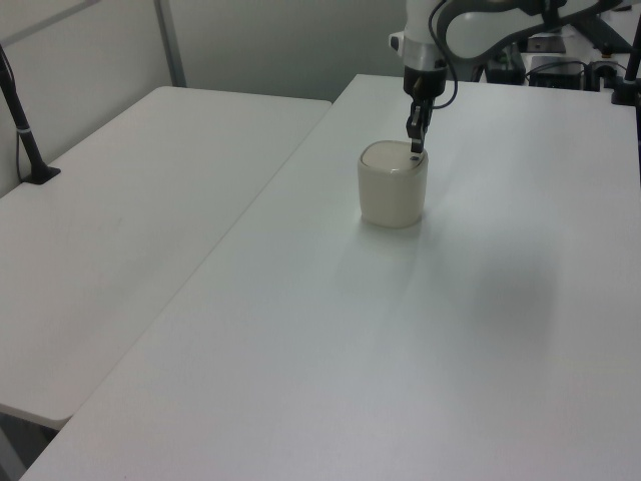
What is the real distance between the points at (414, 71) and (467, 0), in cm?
19.7
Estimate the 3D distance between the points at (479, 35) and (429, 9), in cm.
13.0
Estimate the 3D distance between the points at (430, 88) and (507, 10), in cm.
22.8
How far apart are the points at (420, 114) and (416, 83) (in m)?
0.058
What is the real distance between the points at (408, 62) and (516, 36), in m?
0.218
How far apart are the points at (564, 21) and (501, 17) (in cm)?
8.5
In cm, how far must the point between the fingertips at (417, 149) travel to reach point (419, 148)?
2.0
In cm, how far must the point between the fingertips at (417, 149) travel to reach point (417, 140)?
3.0
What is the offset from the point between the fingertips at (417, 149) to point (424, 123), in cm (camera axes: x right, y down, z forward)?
0.3, -3.9, -6.0
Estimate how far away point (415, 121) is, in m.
1.089
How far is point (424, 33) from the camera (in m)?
1.000
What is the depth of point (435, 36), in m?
0.999
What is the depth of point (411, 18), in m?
1.002
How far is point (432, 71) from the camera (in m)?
1.051
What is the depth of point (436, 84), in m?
1.062
